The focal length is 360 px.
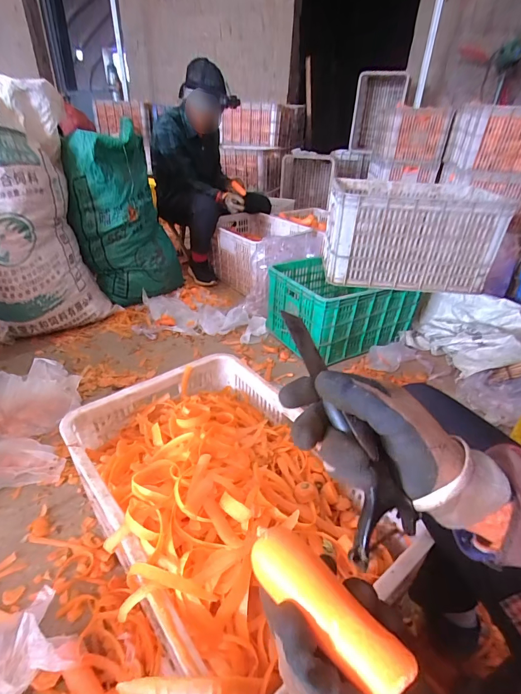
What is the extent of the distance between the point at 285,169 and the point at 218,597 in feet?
9.070

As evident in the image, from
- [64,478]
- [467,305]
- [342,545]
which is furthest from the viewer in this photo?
[467,305]

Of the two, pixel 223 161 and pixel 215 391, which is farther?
pixel 223 161

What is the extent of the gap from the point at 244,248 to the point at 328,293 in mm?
409

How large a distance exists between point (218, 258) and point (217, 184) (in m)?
0.432

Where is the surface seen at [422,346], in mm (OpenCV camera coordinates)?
(598, -3, 1331)

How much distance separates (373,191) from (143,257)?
3.019ft

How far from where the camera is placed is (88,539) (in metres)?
0.711

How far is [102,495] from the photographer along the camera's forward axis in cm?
49.9

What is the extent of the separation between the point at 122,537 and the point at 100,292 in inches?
47.13

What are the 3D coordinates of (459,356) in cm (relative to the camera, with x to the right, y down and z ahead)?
(65.5, 3.0, 118.3)

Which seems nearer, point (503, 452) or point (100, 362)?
point (503, 452)

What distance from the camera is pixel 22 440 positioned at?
0.869 m

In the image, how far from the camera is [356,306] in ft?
3.780

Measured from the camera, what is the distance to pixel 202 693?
330 mm

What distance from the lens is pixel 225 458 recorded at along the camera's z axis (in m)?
0.573

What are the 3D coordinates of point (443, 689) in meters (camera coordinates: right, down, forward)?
(0.270, 0.506, 0.532)

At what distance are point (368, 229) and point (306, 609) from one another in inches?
40.58

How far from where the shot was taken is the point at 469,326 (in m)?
1.285

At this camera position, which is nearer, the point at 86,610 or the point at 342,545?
the point at 342,545

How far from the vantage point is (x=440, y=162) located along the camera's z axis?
200.8 centimetres

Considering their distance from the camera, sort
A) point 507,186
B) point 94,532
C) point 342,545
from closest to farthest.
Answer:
1. point 342,545
2. point 94,532
3. point 507,186

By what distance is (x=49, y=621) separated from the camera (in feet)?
1.964
